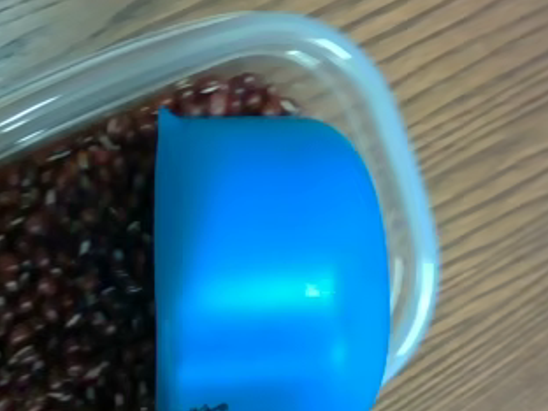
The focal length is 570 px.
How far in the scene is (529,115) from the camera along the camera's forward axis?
0.958ft

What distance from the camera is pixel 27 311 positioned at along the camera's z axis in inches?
5.88

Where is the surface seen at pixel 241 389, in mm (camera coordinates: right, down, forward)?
(-6, 35, 106)

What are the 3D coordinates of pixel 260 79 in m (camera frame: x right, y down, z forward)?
(-0.005, -0.038, 0.177)

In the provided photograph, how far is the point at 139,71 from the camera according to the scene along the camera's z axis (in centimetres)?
14.8

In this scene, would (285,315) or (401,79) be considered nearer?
(285,315)

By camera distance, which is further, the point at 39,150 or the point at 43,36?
the point at 43,36

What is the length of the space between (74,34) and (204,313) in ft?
0.430

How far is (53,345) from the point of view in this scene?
155 mm

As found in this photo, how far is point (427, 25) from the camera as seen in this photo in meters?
0.261

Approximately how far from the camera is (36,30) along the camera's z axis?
18.6 cm

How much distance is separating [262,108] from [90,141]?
53 millimetres

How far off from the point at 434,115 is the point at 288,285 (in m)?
0.179

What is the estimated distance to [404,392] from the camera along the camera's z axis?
274 mm

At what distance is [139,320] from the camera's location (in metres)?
0.179

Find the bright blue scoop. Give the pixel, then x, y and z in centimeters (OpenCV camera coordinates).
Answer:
(271, 280), at (-0.1, 1.4, 10.9)

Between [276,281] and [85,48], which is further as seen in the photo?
[85,48]
